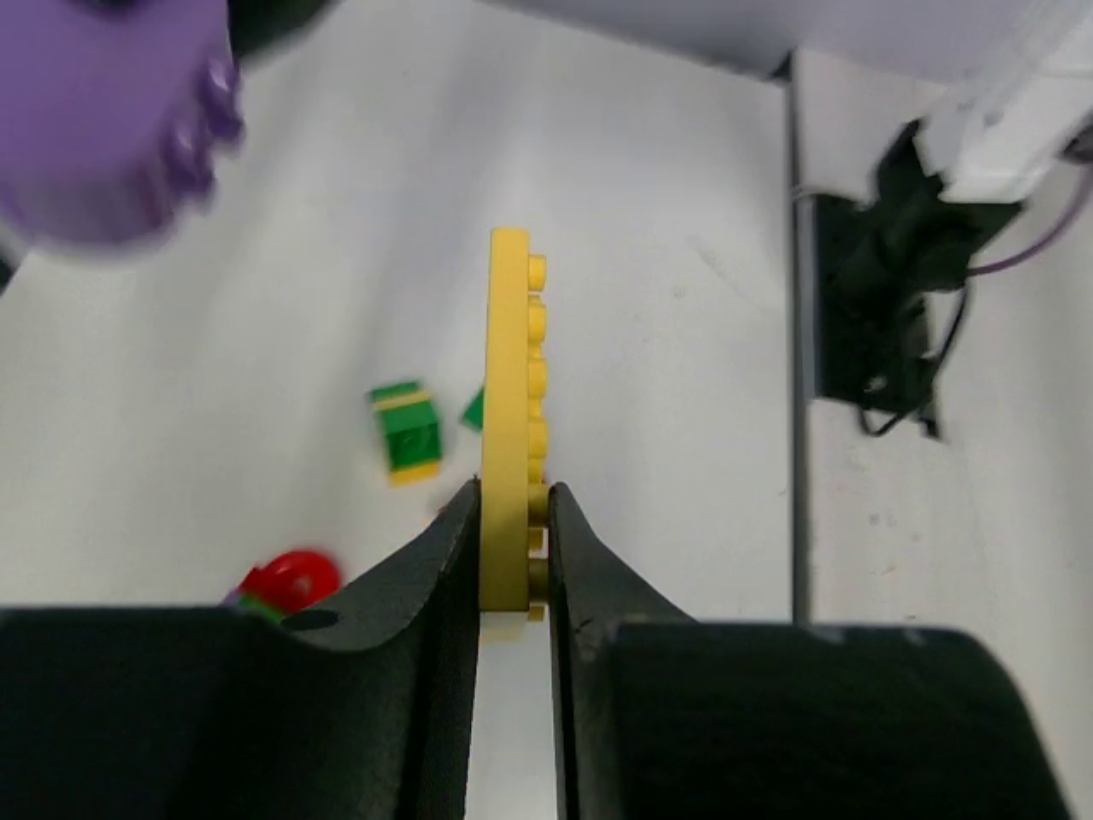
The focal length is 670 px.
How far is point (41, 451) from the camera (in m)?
0.377
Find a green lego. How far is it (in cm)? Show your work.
Location: (403, 409)
Edge pixels: (385, 437), (438, 424)
Size in the image = sqrt((438 - 385)^2 + (437 - 424)^2) = 55 px
Physical size ≈ 2.9 cm
Distance from the camera = focal length * physical size / size in the image = 670 * 2.9 / 55 = 35.3 cm
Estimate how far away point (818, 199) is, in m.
0.563
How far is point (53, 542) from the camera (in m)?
0.359
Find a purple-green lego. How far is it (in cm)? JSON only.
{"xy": [120, 98], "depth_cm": 11.9}
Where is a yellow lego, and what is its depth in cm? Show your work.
Location: (514, 427)
Edge pixels: (484, 419), (544, 420)
Size in the image = sqrt((544 - 484)^2 + (420 - 419)^2) = 60 px
Physical size ≈ 1.3 cm
Distance from the camera = focal length * physical size / size in the image = 670 * 1.3 / 60 = 14.5 cm
